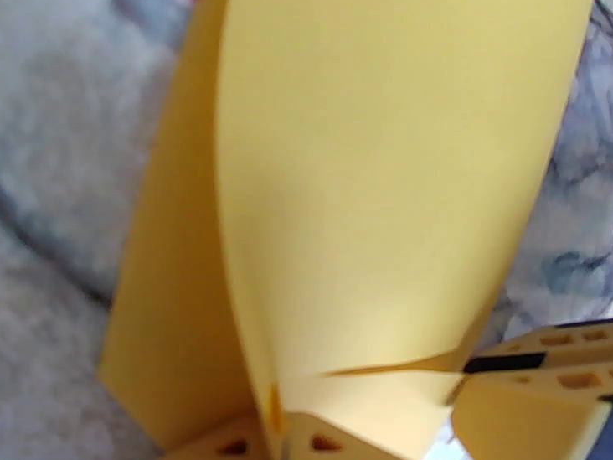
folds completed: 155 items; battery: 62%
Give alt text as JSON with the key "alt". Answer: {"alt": "Yellow gripper fingers pinching a smooth yellow sheet-like item above pale patterned fabric"}
fingertips to the point located at column 377, row 83 under 5 in? Answer: Yep.
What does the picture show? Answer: It shows a close-up of a gripper with yellow-orange fingers creasing a smooth yellow sheet-like item over a pale patterned fabric.
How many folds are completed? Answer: 155 items
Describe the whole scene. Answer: A smooth yellow sheet-like item, folded or layered along its left side, fills the middle of the view. Yellow-orange gripper fingers with cut-out holes reach in from the bottom and the lower right, and the right one pinches a crease into the material. Behind it is a blurry, quilted-looking fabric in pale grey and white with bluish patches.
